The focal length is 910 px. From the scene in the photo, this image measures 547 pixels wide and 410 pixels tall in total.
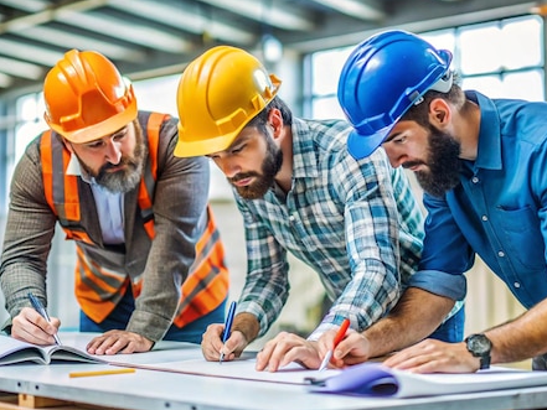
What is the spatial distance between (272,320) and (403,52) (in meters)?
0.89

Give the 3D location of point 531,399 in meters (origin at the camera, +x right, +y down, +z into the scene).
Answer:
(0.47, 0.35, 1.65)

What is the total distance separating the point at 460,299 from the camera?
2.39 meters

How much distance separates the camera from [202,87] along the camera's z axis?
93.6 inches

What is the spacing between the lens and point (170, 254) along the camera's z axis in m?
2.69

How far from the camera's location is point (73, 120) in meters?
2.70

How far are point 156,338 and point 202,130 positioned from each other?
0.64 m

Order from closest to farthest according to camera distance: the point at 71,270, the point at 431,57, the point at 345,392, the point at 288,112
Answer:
the point at 345,392, the point at 431,57, the point at 288,112, the point at 71,270

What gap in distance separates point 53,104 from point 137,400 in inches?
53.6

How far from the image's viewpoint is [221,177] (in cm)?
1007

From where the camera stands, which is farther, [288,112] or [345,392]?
[288,112]

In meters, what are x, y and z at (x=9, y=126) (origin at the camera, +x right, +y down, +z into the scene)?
(-4.06, -1.20, 14.08)

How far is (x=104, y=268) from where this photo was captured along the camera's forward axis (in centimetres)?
307

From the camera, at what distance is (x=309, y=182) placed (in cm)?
242

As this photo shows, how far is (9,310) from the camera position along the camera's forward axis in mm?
2670

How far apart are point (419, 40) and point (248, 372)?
0.86m

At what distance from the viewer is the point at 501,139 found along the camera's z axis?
6.84ft

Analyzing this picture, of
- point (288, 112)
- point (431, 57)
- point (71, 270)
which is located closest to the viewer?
point (431, 57)

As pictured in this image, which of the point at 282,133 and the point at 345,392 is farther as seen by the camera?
the point at 282,133

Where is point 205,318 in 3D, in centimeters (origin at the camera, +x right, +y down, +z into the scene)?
(-24, 40, 317)

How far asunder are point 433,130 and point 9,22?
33.0 ft

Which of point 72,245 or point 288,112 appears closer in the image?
point 288,112

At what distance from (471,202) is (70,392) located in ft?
3.40
